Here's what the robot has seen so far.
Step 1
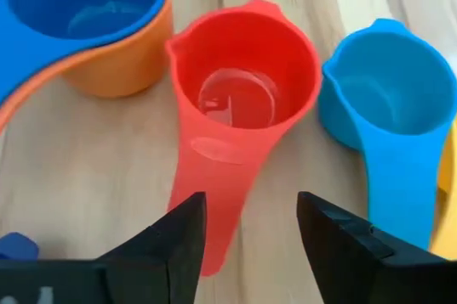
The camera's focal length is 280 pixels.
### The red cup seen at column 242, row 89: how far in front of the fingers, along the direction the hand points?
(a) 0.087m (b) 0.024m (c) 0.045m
(a) 0.087m

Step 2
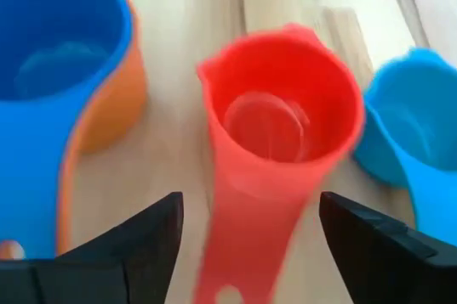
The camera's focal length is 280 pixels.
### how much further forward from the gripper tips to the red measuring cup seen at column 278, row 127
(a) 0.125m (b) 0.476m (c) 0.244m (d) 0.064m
(d) 0.064m

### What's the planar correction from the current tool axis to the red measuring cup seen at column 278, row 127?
0.017m to the right; 0.012m up

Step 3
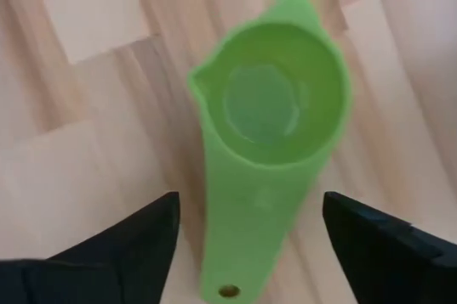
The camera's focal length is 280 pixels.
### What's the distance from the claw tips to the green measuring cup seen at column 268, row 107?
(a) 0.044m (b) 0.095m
(a) 0.044m

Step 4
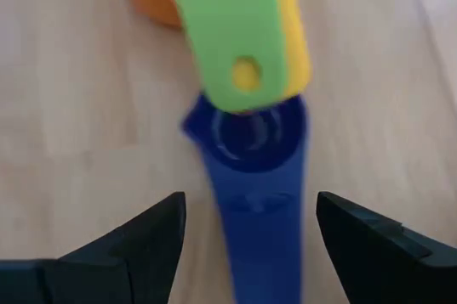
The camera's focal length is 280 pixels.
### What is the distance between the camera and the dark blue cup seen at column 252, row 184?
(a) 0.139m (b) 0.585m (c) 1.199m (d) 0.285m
(a) 0.139m

